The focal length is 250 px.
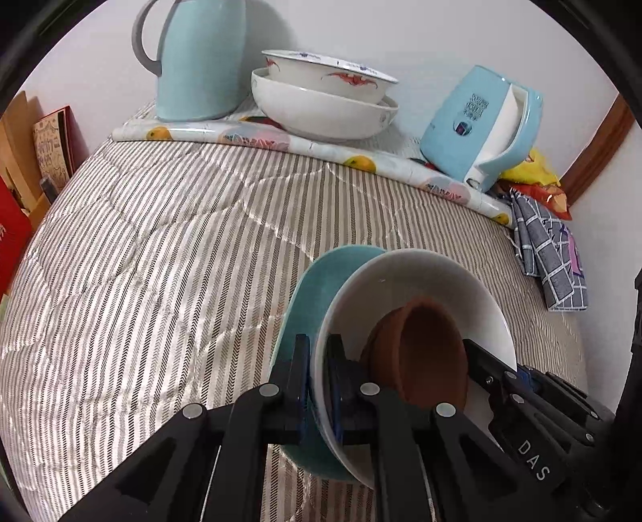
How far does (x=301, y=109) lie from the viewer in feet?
0.679

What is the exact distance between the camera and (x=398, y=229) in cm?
23.8

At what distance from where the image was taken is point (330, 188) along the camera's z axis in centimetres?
24.2

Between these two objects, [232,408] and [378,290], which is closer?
[232,408]

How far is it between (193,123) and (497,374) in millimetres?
362

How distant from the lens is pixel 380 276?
122mm

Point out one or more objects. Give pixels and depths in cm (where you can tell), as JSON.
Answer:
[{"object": "brown bowl", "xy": [429, 353], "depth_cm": 12.6}, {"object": "blue kettle", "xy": [481, 124], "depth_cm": 23.4}, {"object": "teal plate", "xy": [316, 281], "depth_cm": 13.2}, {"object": "grey checked cloth", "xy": [550, 257]}, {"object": "fruit-print mat", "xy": [257, 136], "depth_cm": 23.3}, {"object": "light blue jug", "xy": [200, 60]}]

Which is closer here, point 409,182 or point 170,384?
point 170,384

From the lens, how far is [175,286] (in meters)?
0.157

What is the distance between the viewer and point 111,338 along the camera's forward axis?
0.124 metres

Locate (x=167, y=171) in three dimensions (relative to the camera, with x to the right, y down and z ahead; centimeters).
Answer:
(-15.6, -11.2, 20.4)

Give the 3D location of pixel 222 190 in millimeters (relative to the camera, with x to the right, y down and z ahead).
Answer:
(-88, -83, 208)

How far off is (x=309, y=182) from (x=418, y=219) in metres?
0.126

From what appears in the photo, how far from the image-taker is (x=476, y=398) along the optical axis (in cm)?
11.7

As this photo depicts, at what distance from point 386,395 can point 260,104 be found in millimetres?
298

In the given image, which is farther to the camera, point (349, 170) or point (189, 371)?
point (349, 170)

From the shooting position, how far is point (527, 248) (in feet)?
0.877

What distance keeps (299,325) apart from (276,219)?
118mm
